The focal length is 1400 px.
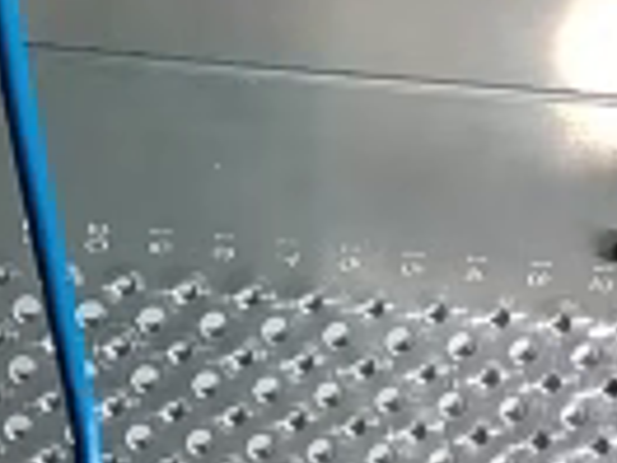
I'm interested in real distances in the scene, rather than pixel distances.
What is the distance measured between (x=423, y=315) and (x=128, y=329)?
9.4cm

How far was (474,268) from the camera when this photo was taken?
0.46m

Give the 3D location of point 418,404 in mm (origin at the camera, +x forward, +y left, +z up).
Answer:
(463, -36, -56)

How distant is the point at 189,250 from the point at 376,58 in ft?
0.26

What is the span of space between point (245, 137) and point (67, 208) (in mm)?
59

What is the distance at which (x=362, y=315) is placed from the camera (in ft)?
1.49

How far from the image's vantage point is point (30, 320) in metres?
0.44

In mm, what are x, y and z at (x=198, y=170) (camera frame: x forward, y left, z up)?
(437, 34, 19)

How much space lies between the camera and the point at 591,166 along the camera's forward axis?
454mm

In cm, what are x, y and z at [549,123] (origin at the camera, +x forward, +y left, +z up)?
(45.0, -7.2, 3.2)

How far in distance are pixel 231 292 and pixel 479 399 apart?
8.9 cm

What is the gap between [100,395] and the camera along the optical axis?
0.45m

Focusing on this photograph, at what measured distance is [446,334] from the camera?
45.9cm

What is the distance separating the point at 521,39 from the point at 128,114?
0.390 ft

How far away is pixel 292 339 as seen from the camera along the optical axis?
1.483ft

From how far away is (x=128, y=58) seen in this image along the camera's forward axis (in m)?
0.43

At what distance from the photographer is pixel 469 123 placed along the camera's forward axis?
0.45 m

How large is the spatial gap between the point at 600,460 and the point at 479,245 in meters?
0.09
